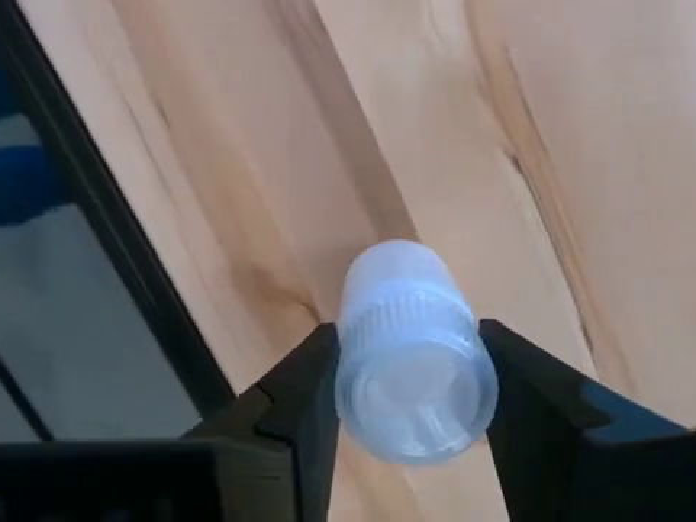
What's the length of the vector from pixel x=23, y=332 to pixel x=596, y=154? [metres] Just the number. 1.394
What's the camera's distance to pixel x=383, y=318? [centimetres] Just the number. 9.1
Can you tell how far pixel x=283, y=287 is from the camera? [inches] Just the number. 6.7
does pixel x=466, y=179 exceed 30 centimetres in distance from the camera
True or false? false
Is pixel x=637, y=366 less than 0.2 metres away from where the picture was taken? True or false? true
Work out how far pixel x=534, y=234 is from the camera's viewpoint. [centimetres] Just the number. 14.1
